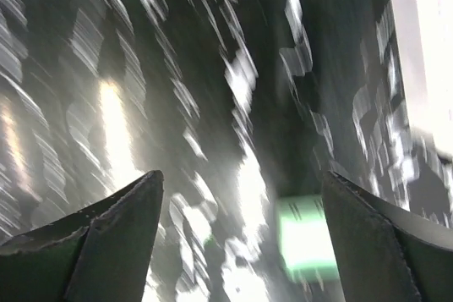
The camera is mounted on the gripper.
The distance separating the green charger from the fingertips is 4 in.
